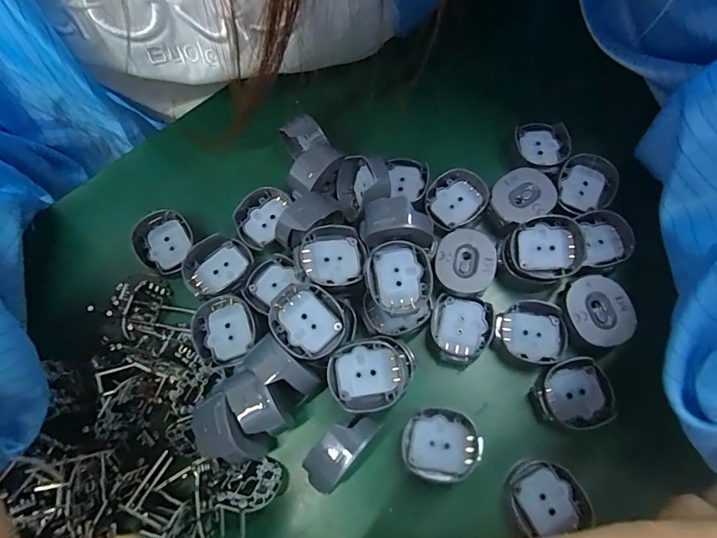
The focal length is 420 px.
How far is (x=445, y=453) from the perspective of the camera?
15.2cm

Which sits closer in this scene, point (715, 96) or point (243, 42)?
point (715, 96)

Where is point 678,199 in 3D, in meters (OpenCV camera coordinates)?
(0.113, -0.024, 0.139)

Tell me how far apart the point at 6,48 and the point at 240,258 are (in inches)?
5.04

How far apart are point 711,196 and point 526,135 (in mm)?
83

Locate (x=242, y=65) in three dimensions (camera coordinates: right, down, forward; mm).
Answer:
(-50, -90, 194)

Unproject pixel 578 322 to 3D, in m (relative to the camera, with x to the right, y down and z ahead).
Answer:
(0.086, 0.021, 0.156)

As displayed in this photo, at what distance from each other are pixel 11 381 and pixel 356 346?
106mm

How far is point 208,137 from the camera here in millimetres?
225

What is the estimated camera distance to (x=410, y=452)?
0.503 ft

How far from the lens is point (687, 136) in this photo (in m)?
0.130

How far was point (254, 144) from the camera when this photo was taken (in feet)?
0.719

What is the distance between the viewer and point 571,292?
6.30 inches

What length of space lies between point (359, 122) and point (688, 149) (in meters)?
0.150

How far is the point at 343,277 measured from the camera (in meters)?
0.173

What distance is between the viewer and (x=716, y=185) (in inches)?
5.08

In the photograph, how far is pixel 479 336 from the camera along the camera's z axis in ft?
0.548

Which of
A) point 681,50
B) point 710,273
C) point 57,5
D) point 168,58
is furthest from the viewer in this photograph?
point 168,58

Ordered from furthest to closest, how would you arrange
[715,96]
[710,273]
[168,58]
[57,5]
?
1. [168,58]
2. [57,5]
3. [715,96]
4. [710,273]

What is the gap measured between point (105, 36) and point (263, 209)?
92 mm

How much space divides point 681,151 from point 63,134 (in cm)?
29.3

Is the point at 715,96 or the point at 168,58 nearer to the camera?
the point at 715,96

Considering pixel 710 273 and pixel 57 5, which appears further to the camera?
pixel 57 5
